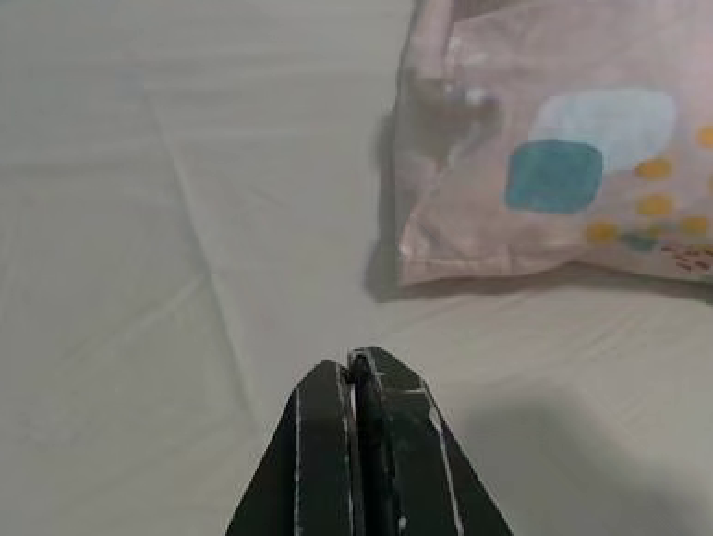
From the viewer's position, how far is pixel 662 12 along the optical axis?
434 millimetres

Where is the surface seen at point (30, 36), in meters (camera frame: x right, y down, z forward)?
(-0.334, -0.237, 0.758)

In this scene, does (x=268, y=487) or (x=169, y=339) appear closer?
(x=268, y=487)

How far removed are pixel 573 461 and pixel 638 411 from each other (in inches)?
1.89

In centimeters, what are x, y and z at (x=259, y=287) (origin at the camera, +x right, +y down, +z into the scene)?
(-6.8, 1.4, 51.9)

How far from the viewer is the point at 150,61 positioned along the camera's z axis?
2.323ft

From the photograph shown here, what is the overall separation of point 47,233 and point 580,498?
428 mm

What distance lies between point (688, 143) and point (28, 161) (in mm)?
506

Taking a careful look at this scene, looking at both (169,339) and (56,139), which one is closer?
(169,339)

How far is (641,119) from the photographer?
413 mm

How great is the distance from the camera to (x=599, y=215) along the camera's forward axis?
0.425 meters

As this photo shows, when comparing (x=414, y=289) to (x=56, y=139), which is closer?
(x=414, y=289)

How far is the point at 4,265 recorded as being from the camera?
56.2 centimetres

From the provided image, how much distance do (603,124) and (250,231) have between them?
0.253 meters

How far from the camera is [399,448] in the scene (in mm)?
78

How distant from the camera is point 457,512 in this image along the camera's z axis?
0.072 metres

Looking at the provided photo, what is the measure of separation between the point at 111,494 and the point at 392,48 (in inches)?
17.29

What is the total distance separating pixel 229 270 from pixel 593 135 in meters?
0.254

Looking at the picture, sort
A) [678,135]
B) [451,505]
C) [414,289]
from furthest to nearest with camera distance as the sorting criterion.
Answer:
[414,289] → [678,135] → [451,505]

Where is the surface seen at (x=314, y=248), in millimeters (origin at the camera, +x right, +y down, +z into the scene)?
(-30, -13, 532)

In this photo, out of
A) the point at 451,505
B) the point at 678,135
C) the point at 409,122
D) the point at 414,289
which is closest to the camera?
the point at 451,505

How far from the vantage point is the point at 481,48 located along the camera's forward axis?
1.564 ft

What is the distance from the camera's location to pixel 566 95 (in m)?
0.427
